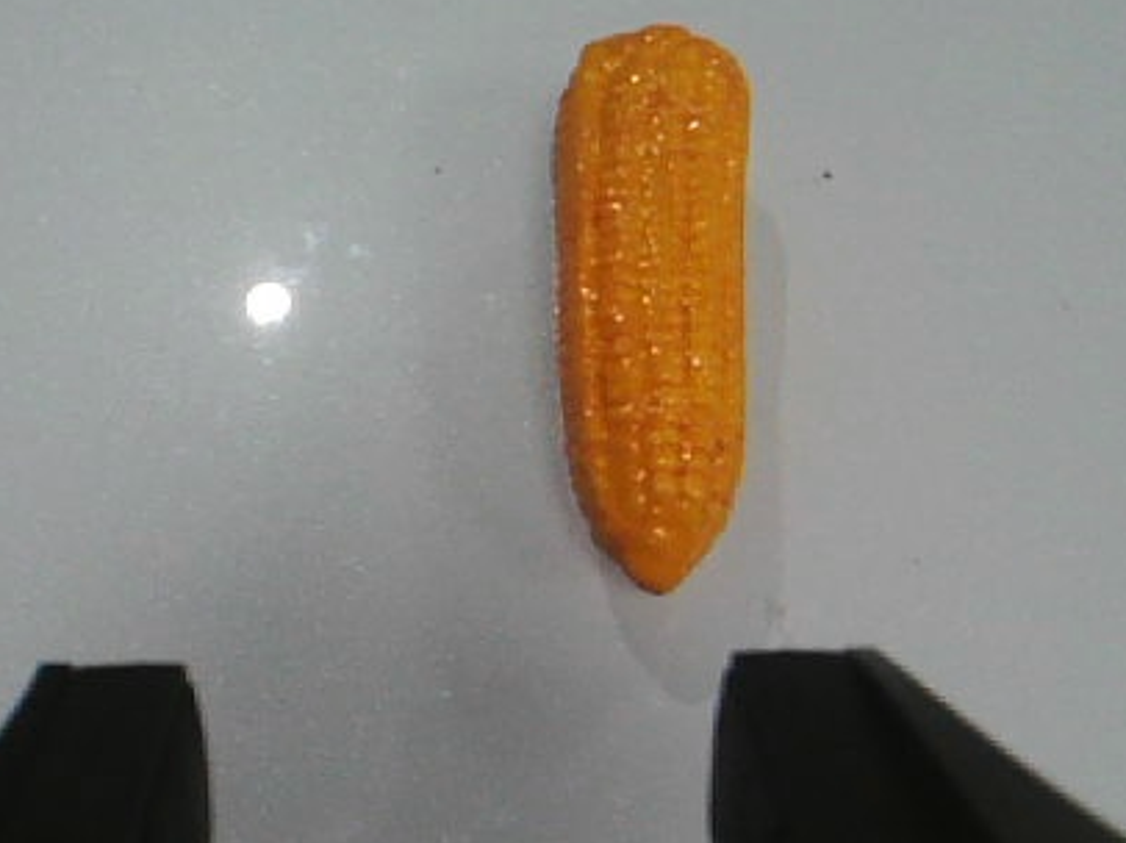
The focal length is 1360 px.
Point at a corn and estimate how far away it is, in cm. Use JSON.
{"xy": [653, 115], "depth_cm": 30.7}
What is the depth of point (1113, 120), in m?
0.35
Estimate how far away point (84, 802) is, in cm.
9.1
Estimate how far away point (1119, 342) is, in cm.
31.9
